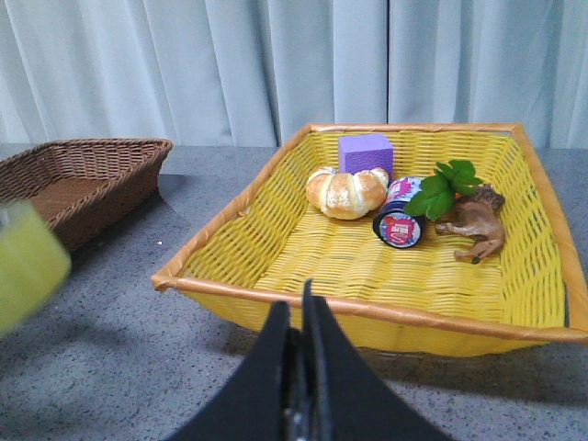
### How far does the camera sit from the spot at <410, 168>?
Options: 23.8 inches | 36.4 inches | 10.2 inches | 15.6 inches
23.8 inches

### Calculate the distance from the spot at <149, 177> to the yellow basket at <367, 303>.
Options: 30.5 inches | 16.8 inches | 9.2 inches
16.8 inches

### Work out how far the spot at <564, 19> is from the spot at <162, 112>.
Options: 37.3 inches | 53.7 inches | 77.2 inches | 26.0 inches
26.0 inches

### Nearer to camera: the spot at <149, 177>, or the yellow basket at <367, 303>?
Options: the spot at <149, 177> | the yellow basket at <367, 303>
the yellow basket at <367, 303>

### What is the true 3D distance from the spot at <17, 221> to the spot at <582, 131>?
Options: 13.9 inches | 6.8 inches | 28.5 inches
28.5 inches

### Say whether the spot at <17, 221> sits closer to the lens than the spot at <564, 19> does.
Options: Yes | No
Yes

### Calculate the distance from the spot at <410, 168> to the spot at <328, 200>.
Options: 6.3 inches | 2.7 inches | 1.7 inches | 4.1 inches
6.3 inches

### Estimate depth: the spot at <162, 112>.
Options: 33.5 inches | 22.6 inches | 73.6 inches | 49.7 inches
33.5 inches

